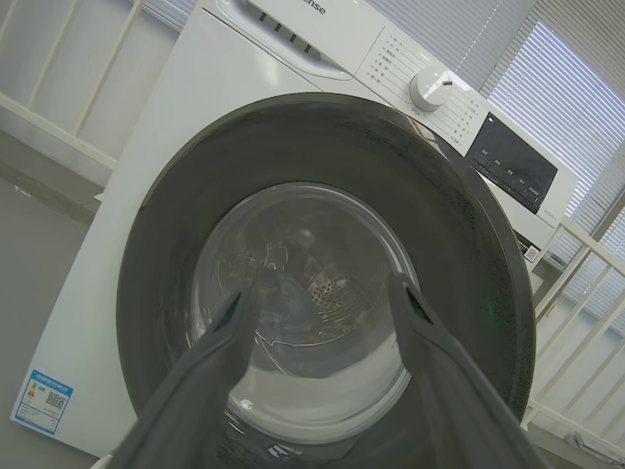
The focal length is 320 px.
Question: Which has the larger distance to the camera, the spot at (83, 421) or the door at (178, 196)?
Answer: The spot at (83, 421).

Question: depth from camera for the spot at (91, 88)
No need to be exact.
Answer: About 106cm.

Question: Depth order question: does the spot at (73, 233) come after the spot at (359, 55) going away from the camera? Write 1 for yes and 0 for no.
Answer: 1

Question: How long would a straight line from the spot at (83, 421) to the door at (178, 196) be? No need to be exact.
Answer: About 39cm.

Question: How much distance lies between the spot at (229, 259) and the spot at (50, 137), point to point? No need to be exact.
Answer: About 112cm.

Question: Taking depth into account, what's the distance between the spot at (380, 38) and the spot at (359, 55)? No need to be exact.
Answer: About 4cm.

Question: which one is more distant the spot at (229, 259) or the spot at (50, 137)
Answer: The spot at (50, 137).

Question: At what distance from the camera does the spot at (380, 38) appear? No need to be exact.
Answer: About 40cm.

